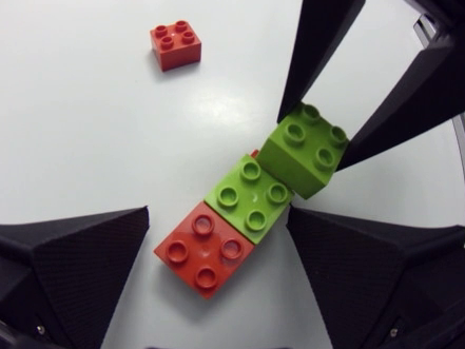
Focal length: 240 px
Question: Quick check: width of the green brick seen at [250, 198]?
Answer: 0.03 metres.

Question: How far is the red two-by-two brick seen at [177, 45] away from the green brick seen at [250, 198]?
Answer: 0.12 metres.

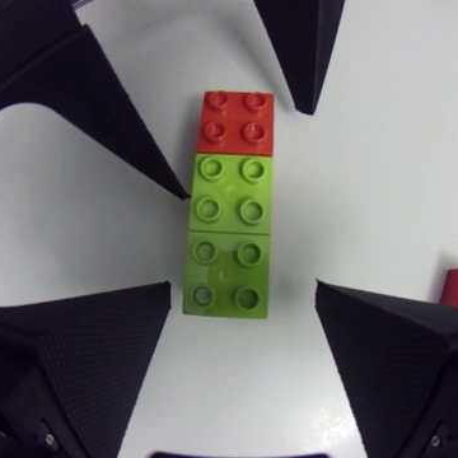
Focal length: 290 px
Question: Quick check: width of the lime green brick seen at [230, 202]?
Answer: 0.03 metres.

